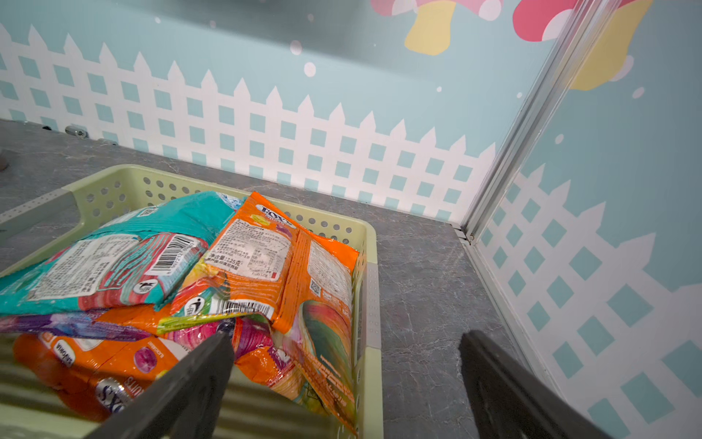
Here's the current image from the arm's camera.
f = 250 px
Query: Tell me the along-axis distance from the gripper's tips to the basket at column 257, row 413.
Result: 4 cm.
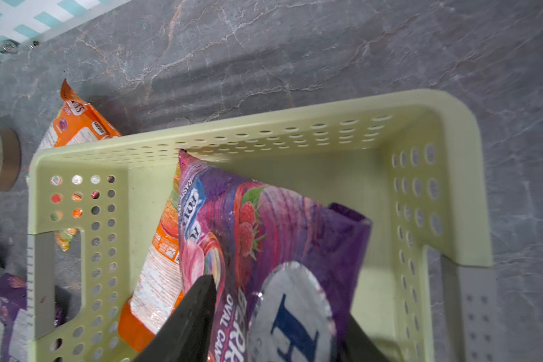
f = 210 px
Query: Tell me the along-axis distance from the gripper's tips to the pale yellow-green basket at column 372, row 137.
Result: 7 cm.
